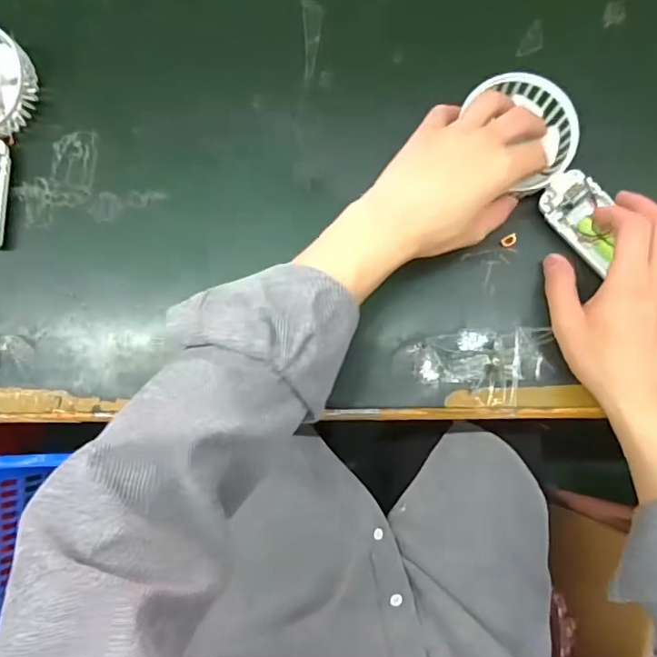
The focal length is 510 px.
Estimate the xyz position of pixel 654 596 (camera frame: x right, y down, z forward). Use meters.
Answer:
(0.220, 0.181, 0.327)

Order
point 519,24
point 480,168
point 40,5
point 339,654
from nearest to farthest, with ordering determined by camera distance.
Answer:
1. point 480,168
2. point 339,654
3. point 519,24
4. point 40,5

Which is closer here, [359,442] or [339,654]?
[339,654]

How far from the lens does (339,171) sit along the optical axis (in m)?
0.46

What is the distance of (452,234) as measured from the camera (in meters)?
0.35

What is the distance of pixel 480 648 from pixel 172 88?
534 millimetres

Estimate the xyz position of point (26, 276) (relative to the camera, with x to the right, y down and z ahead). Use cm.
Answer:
(-27.4, -4.5, 47.3)

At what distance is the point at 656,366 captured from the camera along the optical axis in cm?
34.6

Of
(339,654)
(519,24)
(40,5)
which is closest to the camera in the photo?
(339,654)

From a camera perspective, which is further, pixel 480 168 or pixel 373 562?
pixel 373 562

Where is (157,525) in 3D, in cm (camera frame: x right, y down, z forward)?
(-8.6, 10.0, 25.0)

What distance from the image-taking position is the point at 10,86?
1.545 feet

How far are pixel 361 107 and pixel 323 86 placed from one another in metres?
0.04

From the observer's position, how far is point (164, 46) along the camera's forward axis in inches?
18.75

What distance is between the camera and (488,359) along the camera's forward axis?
1.348 ft

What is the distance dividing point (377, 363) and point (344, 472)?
0.16 metres

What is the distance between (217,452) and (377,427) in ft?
1.21

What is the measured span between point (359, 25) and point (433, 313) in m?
0.26

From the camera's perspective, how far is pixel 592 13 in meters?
0.44

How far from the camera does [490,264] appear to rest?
16.66 inches

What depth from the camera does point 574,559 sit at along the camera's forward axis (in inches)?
25.45

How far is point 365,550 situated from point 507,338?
0.24 metres

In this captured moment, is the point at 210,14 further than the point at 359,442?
No
